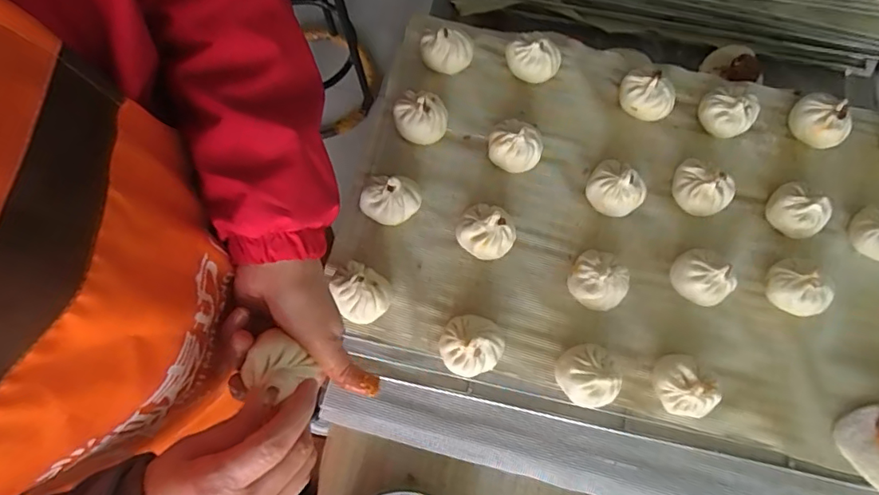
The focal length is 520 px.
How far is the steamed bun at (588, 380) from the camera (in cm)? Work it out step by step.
Edges: (554, 377), (622, 377)
Real span ≈ 6.0 cm
Span in pixels = 622 - 554 = 68 px
Distance = focal length × real span / span in pixels = 520 × 6.0 / 68 = 45.9 cm
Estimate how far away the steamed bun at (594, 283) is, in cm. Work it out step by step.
Edges: (566, 280), (630, 280)
Real span ≈ 6.0 cm
Span in pixels = 630 - 566 = 64 px
Distance = focal length × real span / span in pixels = 520 × 6.0 / 64 = 48.8 cm
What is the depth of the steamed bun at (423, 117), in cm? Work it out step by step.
Edges: (393, 117), (448, 117)
Real span ≈ 5.7 cm
Span in pixels = 448 - 393 = 55 px
Distance = focal length × real span / span in pixels = 520 × 5.7 / 55 = 53.9 cm
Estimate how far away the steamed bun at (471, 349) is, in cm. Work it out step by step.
Edges: (438, 346), (505, 346)
Real span ≈ 6.2 cm
Span in pixels = 505 - 438 = 67 px
Distance = focal length × real span / span in pixels = 520 × 6.2 / 67 = 48.1 cm
